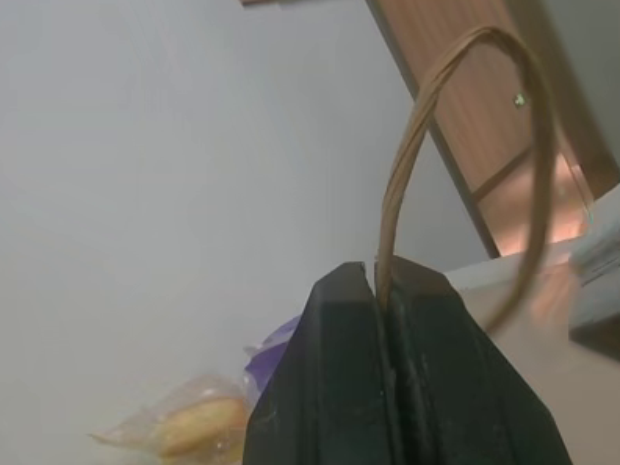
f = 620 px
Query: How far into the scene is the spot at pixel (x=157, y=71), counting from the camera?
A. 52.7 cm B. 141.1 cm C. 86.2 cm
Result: C
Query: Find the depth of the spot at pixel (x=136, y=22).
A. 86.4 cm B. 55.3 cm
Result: A
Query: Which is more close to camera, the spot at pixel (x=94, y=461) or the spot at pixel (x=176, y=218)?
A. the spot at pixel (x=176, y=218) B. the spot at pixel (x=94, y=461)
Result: B
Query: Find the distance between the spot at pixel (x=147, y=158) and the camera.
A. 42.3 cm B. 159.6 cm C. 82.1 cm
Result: C
